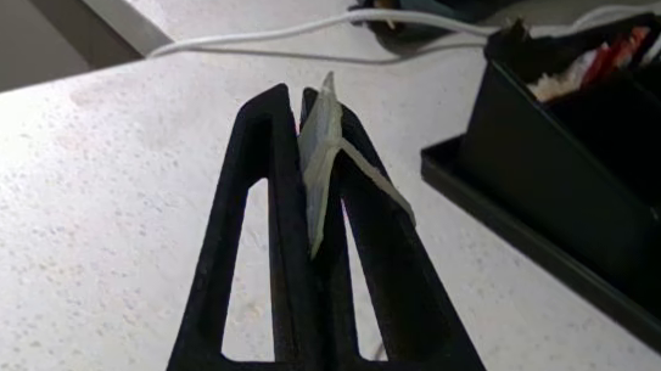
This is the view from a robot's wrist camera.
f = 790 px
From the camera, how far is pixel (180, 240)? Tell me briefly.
Close to 43.3 centimetres.
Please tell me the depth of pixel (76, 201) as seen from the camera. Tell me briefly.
44.5 centimetres, roughly.
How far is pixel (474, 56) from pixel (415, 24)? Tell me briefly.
5.7 centimetres or so.
